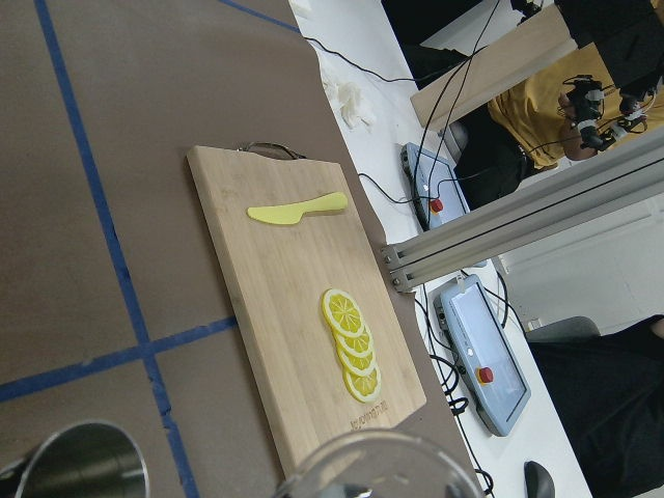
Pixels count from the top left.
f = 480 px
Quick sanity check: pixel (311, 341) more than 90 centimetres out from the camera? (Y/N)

N

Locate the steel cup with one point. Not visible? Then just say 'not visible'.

(72, 461)

